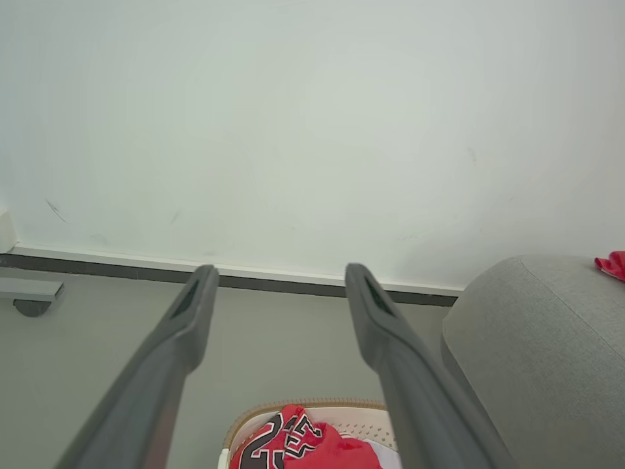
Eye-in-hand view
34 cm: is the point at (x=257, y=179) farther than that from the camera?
Yep
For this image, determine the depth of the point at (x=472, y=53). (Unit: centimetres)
63.9
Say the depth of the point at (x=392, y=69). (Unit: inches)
24.7
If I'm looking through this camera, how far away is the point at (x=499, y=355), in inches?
22.4
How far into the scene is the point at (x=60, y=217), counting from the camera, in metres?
0.656
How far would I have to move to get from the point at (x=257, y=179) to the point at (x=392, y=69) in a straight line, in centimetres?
33.8
